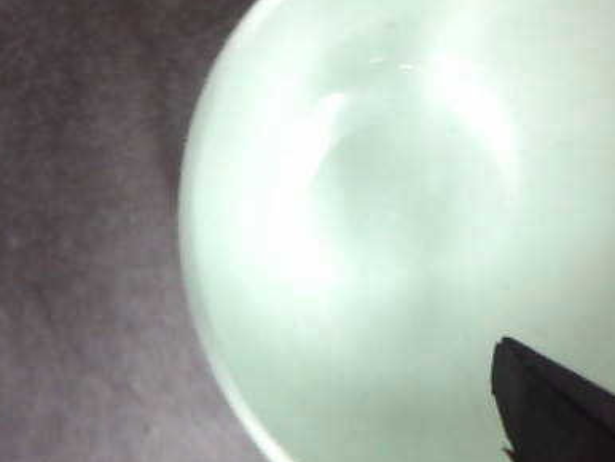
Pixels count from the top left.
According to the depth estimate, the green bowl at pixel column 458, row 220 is 21.1 cm from the camera.
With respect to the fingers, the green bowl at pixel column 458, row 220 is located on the right.
